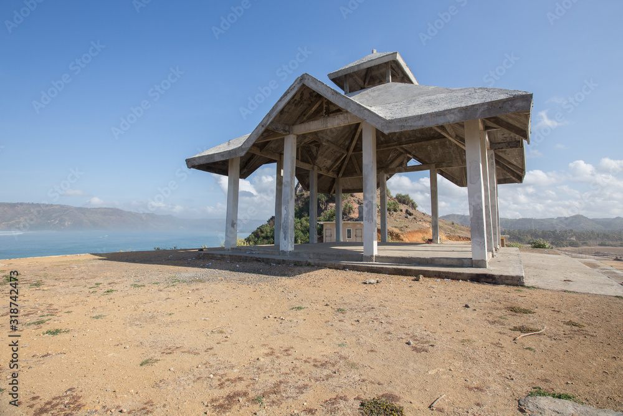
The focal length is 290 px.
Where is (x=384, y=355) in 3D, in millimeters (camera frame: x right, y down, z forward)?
(850, 1715, 3420)

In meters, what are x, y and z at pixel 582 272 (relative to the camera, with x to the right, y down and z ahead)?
(8.22, 1.95, 8.94)

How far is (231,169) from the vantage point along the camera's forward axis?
13688mm

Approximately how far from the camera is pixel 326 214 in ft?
123

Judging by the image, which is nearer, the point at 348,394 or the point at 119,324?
the point at 348,394

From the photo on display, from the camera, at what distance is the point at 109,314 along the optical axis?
5172 millimetres

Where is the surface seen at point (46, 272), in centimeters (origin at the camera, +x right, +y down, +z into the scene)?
(-931, 225, 1034)

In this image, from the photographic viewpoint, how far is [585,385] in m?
2.67

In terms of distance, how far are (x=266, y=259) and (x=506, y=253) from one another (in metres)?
10.1

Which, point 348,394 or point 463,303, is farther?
point 463,303

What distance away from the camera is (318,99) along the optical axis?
11039mm

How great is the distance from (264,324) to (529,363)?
11.2ft

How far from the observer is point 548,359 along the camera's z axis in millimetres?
3223

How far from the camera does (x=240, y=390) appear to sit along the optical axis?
273cm

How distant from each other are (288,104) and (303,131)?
3.81ft

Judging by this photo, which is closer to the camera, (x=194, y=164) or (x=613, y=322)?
(x=613, y=322)

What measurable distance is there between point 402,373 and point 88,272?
439 inches

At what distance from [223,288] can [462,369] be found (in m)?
5.61

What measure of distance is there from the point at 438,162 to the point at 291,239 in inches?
394

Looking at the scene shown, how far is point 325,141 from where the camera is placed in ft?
49.9

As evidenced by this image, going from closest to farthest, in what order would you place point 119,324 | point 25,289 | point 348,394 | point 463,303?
point 348,394, point 119,324, point 463,303, point 25,289

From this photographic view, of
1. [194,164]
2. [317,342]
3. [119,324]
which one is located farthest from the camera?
[194,164]

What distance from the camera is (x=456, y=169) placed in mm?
17516
